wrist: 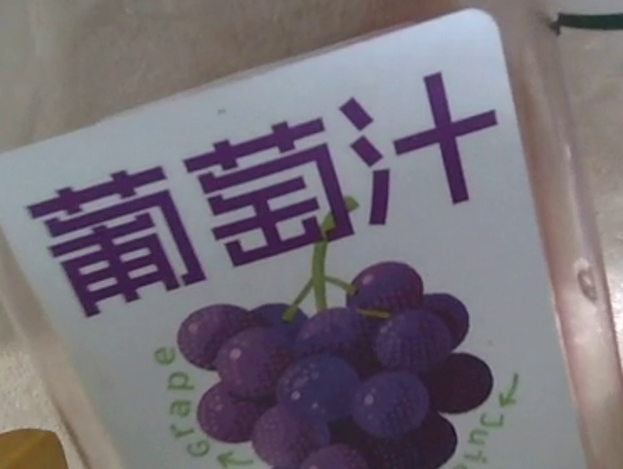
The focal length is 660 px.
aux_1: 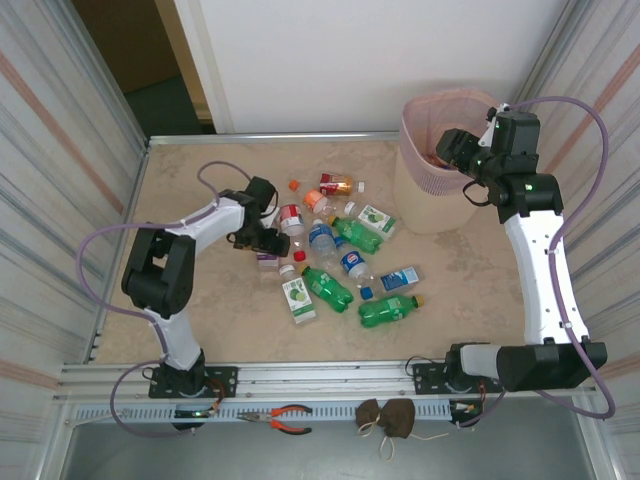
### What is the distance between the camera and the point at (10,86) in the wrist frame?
The depth is 0.102 metres.

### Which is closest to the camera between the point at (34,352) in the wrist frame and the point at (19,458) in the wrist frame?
The point at (19,458) in the wrist frame is nearer the lens.

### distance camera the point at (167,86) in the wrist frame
Looks like 0.102 metres.

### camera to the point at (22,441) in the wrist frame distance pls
Depth: 0.088 metres.

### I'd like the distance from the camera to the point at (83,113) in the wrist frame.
The camera is 0.103 metres from the point at (83,113) in the wrist frame.

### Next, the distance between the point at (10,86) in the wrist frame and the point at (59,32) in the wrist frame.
Just about 0.012 metres.

